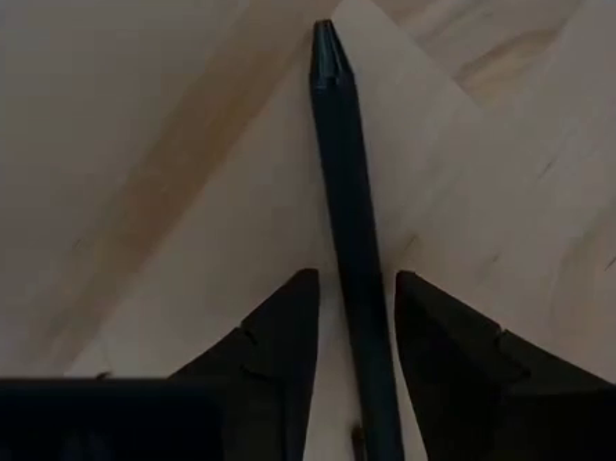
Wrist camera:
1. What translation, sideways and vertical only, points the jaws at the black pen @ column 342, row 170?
0.2 inches left and 1.2 inches up, roughly.
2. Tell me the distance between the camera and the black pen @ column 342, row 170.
3.9 inches from the camera.
